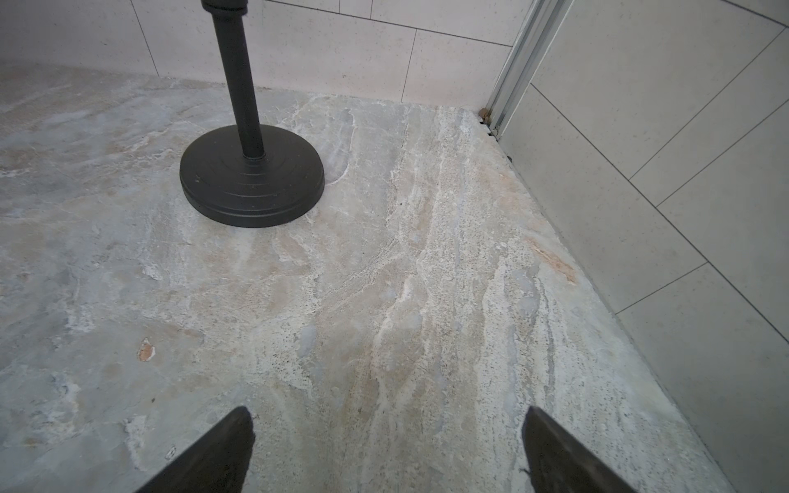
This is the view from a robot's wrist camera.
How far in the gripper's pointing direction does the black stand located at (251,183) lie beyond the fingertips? About 6.2 inches.
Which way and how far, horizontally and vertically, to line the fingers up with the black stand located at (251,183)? Left by 4.2 inches and up by 1.6 inches.
